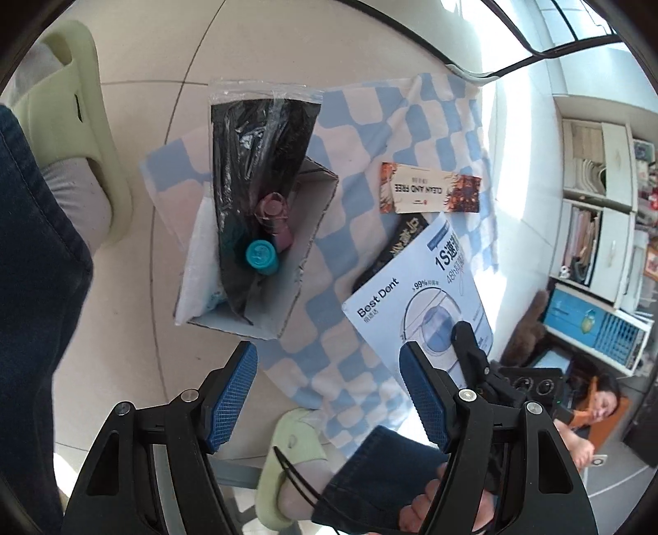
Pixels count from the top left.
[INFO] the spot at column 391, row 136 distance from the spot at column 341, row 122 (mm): 67
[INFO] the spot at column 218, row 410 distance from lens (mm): 68
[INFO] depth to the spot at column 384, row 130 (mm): 250
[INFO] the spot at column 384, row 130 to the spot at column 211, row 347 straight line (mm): 297
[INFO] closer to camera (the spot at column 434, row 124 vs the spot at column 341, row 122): spot at column 341, row 122
